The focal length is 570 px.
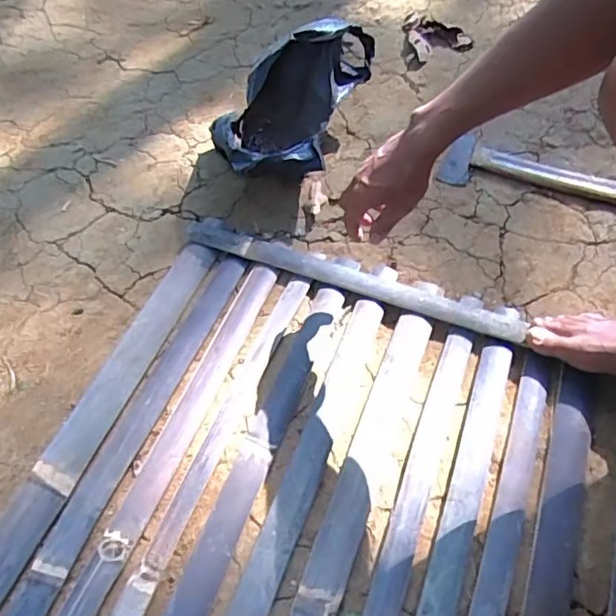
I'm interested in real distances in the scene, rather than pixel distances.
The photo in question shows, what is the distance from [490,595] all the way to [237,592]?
238 millimetres

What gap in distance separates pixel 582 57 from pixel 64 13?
3.671 feet

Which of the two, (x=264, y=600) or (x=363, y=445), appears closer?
(x=264, y=600)

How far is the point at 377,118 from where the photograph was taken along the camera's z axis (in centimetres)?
92.0

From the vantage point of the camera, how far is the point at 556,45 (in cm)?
45.3

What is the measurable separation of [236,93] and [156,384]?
57.8 centimetres

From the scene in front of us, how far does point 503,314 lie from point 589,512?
0.779 feet

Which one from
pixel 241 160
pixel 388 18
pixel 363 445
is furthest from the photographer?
pixel 388 18

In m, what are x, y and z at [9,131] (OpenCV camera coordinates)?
(-0.512, -0.303, 0.973)

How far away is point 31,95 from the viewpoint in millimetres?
1033

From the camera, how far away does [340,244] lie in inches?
31.35

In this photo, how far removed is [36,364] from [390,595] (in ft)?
1.617

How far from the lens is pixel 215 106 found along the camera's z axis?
0.995 meters

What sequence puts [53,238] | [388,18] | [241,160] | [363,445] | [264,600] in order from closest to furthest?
[264,600] → [363,445] → [241,160] → [53,238] → [388,18]

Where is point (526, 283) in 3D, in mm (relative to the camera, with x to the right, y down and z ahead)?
(287, -33, 746)

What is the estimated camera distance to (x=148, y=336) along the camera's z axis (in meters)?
0.719

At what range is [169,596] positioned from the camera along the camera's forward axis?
0.572 m

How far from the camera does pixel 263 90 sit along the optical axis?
87.5 centimetres

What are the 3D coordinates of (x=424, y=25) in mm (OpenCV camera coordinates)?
(220, -534, 1053)

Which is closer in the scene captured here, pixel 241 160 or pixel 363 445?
pixel 363 445

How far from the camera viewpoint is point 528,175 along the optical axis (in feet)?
2.798

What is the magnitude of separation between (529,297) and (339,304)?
24.6cm

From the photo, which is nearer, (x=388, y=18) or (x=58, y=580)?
(x=58, y=580)
